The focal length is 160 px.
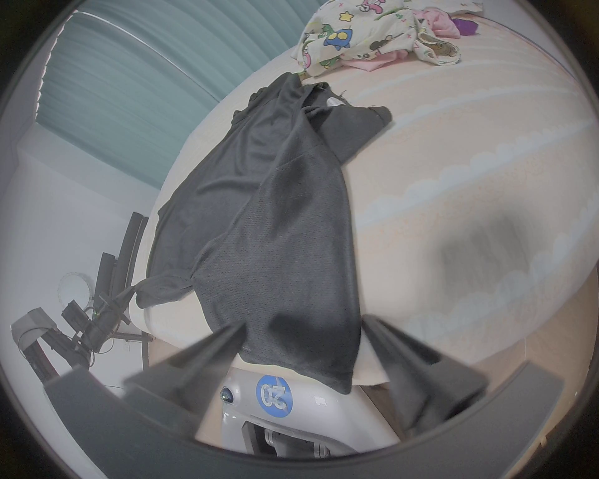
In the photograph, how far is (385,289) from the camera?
0.08 m

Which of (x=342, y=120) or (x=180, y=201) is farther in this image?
(x=180, y=201)

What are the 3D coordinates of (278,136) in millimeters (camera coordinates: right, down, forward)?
(-27, -137, 191)

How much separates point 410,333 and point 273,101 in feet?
1.25

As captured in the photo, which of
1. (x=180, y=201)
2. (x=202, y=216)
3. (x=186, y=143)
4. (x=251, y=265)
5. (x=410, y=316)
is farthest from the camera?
(x=186, y=143)

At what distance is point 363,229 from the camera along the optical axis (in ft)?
0.34

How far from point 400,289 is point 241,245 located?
14.2 centimetres

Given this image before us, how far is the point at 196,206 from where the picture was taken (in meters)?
0.27

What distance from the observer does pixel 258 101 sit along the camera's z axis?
274mm

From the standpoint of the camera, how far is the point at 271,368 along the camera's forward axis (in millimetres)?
130

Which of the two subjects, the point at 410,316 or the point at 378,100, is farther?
the point at 378,100

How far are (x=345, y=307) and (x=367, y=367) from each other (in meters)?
0.04

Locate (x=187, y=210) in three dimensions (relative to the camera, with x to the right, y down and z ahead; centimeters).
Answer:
(-23.2, -6.1, 29.2)

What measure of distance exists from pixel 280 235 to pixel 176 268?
22.5 centimetres

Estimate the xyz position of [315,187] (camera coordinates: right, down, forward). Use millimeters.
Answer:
(13, -40, 122)

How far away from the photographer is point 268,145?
7.79 inches

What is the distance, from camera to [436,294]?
0.07 m

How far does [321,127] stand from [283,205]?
0.09 m

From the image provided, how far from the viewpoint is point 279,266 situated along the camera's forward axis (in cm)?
14.6

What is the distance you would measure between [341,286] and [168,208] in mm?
531

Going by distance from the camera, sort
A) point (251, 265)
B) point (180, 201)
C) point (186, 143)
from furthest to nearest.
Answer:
1. point (186, 143)
2. point (180, 201)
3. point (251, 265)

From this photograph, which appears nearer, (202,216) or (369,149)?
(369,149)

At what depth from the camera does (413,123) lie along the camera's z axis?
0.10 meters
